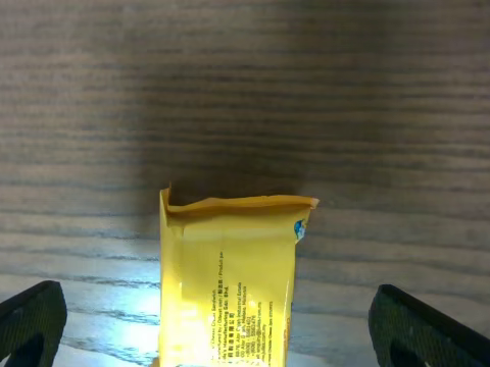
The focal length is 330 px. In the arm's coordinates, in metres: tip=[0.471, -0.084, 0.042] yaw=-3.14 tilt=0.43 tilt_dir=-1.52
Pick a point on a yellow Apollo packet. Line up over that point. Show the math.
Yellow Apollo packet: at (229, 238)
Where the gripper would land: (213, 275)
Gap right in the picture ≈ 0.005 m
Gap up in the picture ≈ 0.013 m
Picture right, in the arm's axes = (cos(yaw), sin(yaw)) = (cos(-3.14), sin(-3.14)) = (-1.000, -0.002)
Picture up, in the arm's axes = (-sin(yaw), cos(yaw)) = (0.002, -1.000)
Move = gap right × picture right + gap up × picture up = 0.005 × (-1.000, -0.002) + 0.013 × (0.002, -1.000) = (-0.005, -0.013) m
Target = tip + move = (0.471, -0.084) + (-0.005, -0.013) = (0.466, -0.097) m
Length of the move = √((-0.005)² + (-0.013)²) = 0.014 m
Lined up before the move (within 0.02 m)? 0.014 < 0.02, so yes
